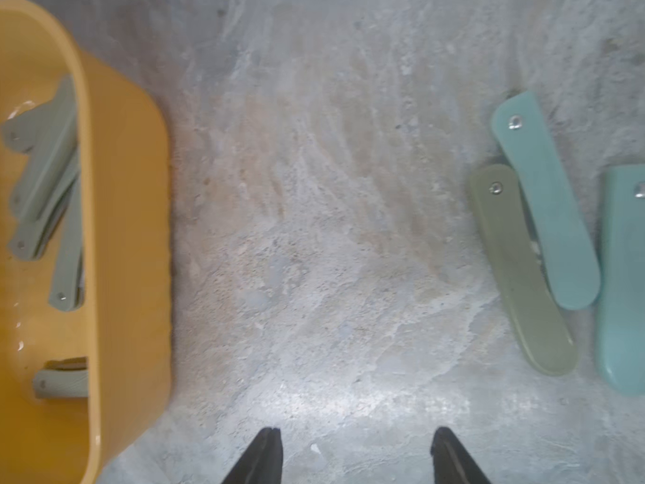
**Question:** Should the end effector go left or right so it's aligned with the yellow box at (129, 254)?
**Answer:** Left

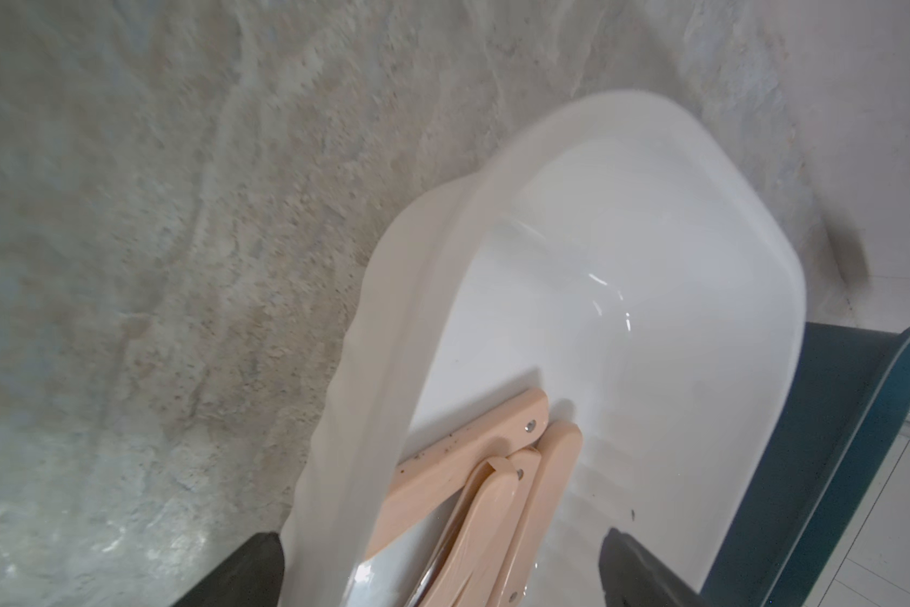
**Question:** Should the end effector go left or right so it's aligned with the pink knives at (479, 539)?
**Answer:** Right

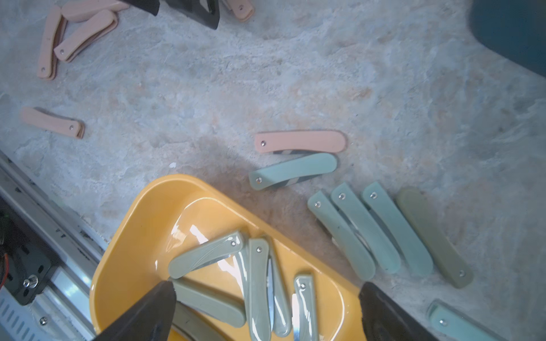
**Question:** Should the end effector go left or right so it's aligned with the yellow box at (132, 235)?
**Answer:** Left

